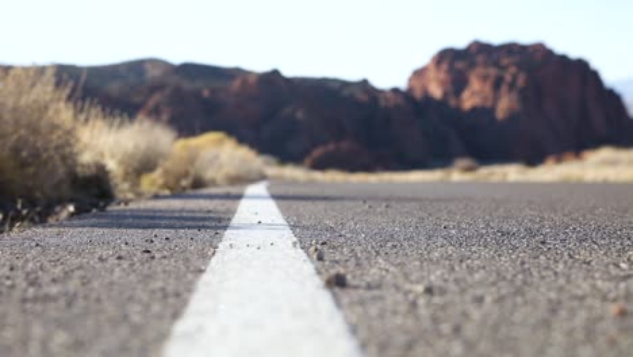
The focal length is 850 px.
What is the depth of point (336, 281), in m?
3.123
